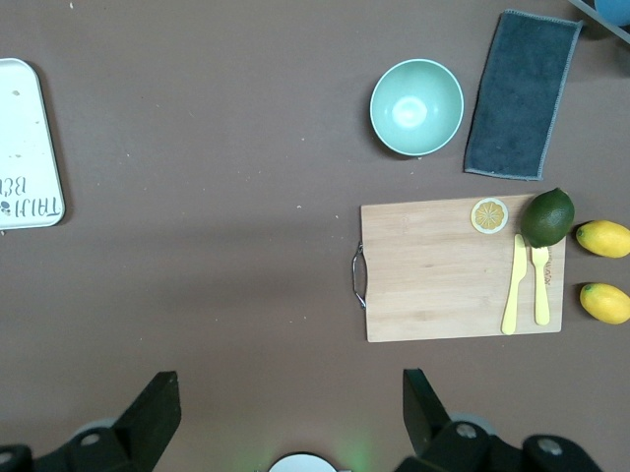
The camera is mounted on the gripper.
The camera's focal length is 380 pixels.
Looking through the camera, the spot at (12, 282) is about 663 millimetres away.
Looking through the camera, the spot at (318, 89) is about 590 millimetres away.
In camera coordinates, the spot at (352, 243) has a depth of 633 millimetres.
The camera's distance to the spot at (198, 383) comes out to 688 millimetres.
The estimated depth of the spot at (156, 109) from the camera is 603 millimetres.
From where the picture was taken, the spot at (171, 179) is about 622 millimetres away.
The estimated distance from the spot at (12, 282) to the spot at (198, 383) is 371 millimetres.
